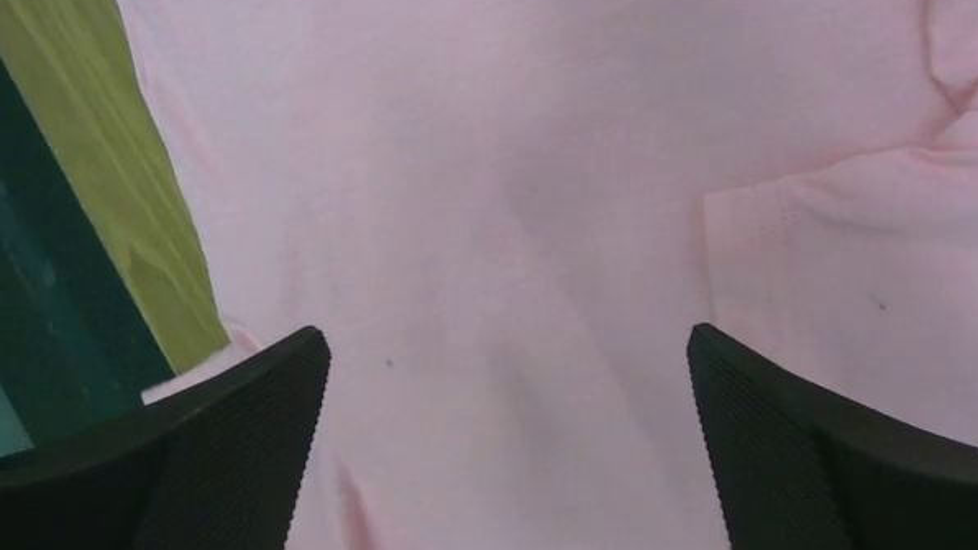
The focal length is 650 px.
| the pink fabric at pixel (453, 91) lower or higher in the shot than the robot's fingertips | Higher. |
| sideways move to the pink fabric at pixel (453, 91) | 2 centimetres to the left. |
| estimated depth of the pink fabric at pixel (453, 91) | 22 centimetres. |
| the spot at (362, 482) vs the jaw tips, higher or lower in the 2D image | Lower. |
